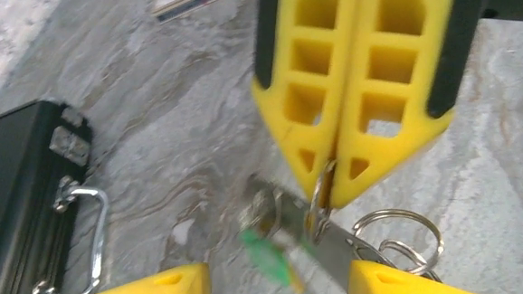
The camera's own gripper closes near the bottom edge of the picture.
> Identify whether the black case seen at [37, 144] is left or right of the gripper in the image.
left
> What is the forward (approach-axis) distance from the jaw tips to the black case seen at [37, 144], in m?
0.219
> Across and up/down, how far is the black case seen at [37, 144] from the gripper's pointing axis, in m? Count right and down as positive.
[-0.217, 0.062]
